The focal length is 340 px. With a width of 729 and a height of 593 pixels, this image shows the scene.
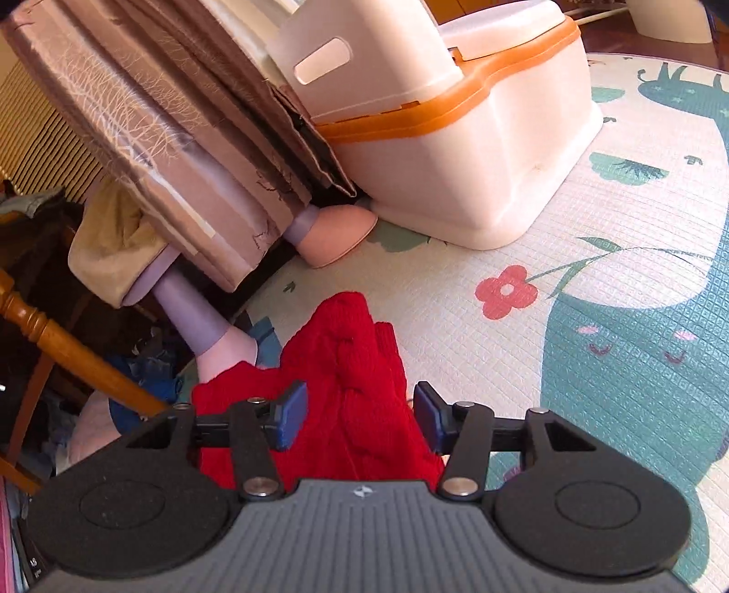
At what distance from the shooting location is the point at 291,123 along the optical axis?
0.31 meters

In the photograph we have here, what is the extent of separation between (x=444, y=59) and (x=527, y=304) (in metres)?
0.22

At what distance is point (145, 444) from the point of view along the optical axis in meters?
0.07

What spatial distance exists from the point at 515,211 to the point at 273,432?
32.2cm

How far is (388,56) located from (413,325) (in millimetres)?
245

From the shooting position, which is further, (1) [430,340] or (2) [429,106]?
(1) [430,340]

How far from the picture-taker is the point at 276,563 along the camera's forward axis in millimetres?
38

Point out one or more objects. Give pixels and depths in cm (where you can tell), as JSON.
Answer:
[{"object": "wooden chair leg", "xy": [59, 347]}, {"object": "mat", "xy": [592, 319], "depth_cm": 22.1}, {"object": "curtain", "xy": [182, 137], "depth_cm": 30.7}, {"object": "sweater", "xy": [356, 392], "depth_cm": 20.3}]

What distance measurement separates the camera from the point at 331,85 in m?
0.29

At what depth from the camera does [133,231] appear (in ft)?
1.41

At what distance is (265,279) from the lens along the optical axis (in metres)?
0.58

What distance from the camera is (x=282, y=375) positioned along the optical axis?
27.9 centimetres

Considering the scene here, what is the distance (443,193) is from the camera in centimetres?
31.0

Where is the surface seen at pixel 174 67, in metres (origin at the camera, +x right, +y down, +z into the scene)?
(-0.222, -0.286, 0.283)

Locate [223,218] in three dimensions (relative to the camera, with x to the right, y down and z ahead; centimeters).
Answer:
(-15.2, -9.9, 34.8)

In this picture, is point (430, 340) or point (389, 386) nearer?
point (389, 386)

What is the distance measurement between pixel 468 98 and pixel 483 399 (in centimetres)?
24.4

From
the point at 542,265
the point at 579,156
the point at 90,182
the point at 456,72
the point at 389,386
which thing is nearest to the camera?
the point at 389,386
